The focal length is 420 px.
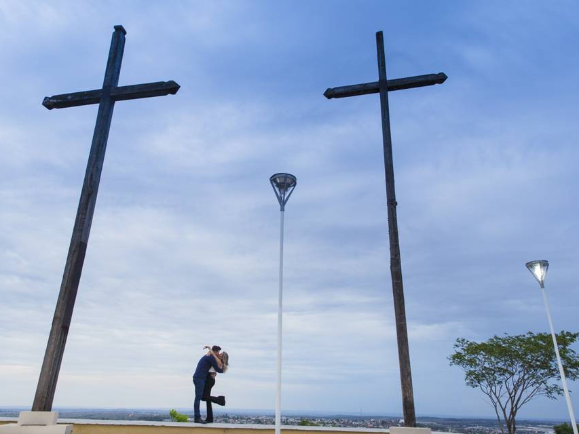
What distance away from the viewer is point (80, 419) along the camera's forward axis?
722 cm

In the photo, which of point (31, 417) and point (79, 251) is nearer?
point (31, 417)

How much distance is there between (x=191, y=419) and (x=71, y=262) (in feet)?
15.4

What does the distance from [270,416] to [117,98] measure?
8081 millimetres

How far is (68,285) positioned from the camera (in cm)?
677

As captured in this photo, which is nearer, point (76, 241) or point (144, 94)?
point (76, 241)

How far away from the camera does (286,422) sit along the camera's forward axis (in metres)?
8.29

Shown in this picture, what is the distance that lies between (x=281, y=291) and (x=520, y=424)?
16709 mm

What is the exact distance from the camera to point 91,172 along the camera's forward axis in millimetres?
7623

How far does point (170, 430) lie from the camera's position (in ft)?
21.4

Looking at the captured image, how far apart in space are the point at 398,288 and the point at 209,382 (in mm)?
4492

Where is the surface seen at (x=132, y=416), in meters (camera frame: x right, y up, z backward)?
(-3.18, -4.03, -8.38)

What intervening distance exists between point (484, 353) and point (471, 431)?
16.8 feet

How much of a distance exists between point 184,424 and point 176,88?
6.44 m

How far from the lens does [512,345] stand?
54.4ft

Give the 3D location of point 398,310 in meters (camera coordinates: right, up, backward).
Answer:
(1.71, -1.48, -6.64)

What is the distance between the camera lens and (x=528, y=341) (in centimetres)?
1643

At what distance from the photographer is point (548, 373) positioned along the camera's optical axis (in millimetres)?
15995

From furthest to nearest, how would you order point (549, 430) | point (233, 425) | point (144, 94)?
point (549, 430)
point (144, 94)
point (233, 425)

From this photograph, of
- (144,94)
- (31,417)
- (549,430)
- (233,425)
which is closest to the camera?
(31,417)

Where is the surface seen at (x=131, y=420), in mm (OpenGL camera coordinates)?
(-2821, -3617, -7375)

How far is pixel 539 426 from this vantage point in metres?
18.9

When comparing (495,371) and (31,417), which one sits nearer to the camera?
(31,417)
